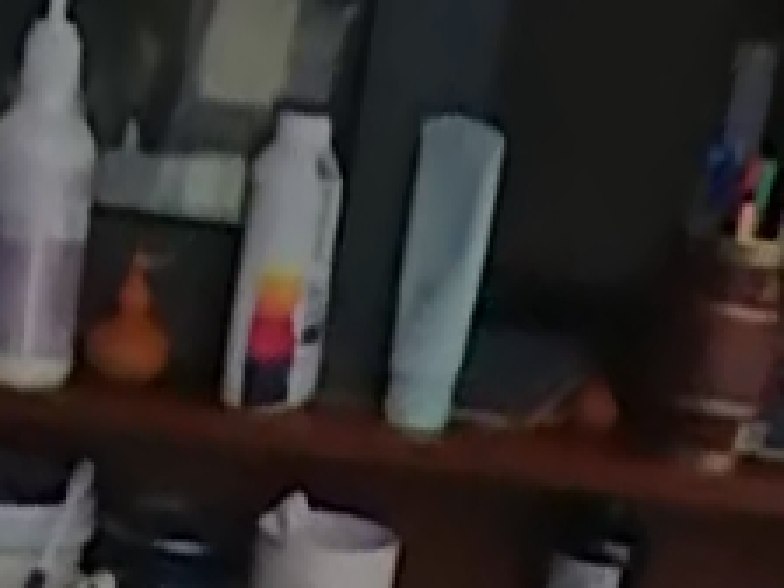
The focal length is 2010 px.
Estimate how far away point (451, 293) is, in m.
1.193
